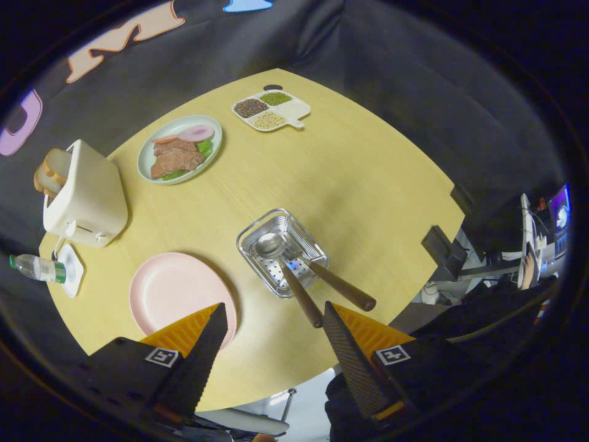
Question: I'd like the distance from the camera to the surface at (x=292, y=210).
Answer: roughly 34.7 cm

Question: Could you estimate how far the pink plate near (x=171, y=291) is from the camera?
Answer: roughly 27.2 cm

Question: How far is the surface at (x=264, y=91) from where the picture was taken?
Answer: roughly 46.9 cm

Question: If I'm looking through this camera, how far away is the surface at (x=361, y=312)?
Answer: roughly 29.3 cm

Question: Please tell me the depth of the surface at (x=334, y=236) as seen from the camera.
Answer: roughly 33.9 cm

